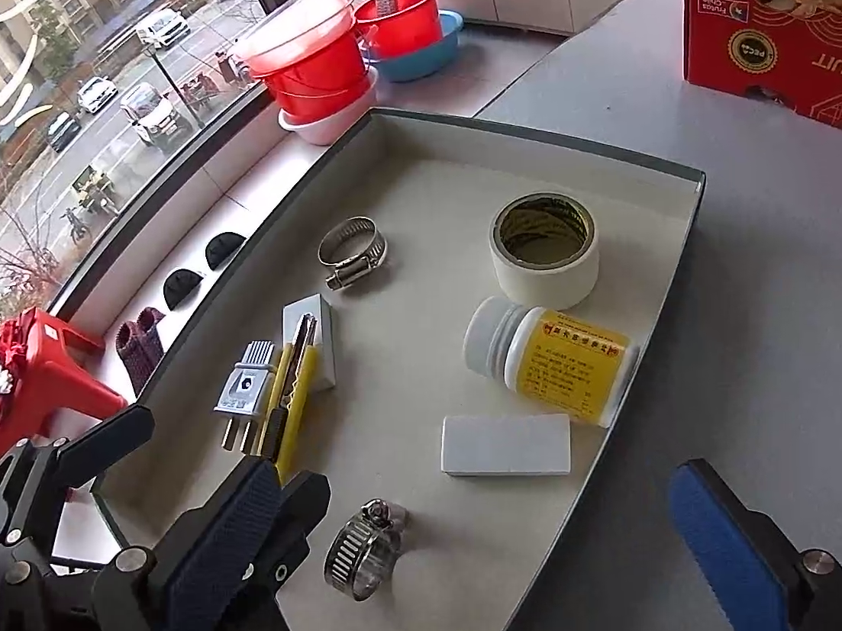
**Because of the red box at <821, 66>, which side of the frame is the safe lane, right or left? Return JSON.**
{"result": "left"}

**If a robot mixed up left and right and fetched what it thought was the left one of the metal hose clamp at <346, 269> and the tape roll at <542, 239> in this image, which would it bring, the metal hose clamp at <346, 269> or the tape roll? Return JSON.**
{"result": "the tape roll"}

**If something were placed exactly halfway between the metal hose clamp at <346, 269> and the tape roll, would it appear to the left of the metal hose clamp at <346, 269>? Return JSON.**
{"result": "no"}

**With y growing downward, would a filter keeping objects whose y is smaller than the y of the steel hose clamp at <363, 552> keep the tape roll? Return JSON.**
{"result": "yes"}

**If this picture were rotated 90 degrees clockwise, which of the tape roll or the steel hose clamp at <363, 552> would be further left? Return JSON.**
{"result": "the steel hose clamp"}

